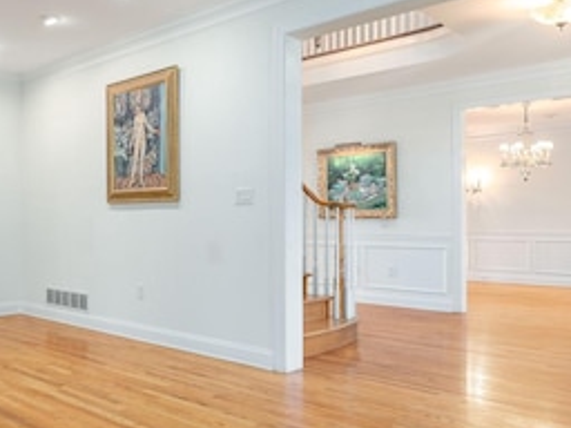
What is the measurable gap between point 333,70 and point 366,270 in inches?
104

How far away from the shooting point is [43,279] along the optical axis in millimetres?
5964

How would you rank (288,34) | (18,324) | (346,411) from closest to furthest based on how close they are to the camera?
(346,411)
(288,34)
(18,324)

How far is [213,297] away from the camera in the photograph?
4.57 m

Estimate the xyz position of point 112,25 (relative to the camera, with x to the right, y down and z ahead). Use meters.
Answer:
(-1.47, -1.59, 4.80)

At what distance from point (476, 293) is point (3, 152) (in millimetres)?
6994

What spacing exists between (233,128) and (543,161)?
6724 mm

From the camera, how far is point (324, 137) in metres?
8.51

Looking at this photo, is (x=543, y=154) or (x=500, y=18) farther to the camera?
(x=543, y=154)

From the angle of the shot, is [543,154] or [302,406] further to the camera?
[543,154]

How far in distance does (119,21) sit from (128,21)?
7 cm

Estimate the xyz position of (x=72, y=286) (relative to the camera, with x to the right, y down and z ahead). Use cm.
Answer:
(-217, 73, 566)

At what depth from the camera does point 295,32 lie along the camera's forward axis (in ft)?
13.7

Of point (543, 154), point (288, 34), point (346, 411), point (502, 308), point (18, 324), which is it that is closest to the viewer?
point (346, 411)

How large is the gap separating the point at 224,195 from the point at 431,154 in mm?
3798

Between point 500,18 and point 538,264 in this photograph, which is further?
point 538,264

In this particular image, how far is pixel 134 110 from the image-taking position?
5075 mm

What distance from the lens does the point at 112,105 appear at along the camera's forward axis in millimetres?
5262

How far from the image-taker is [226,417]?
3.13 metres

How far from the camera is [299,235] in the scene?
4389 mm

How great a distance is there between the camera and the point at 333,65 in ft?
23.9

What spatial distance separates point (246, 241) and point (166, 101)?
142 cm

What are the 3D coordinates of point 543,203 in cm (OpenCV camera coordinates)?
(398, -16, 1070)
